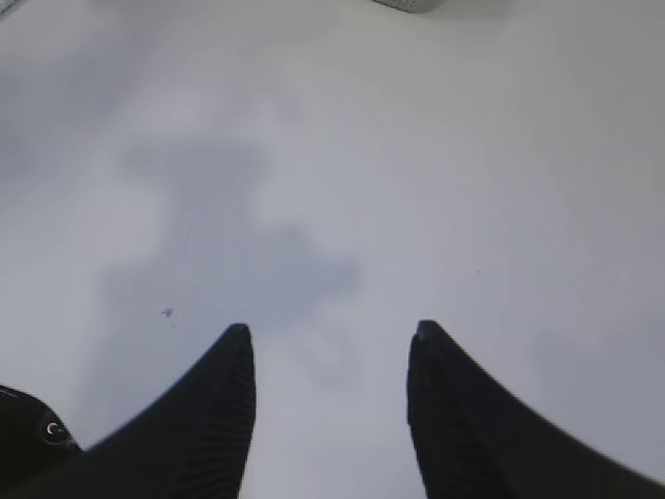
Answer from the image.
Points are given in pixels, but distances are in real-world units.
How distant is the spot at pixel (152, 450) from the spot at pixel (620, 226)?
0.427 m.
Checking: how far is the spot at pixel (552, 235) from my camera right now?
0.400 m.
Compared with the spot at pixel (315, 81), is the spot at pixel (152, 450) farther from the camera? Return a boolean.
False
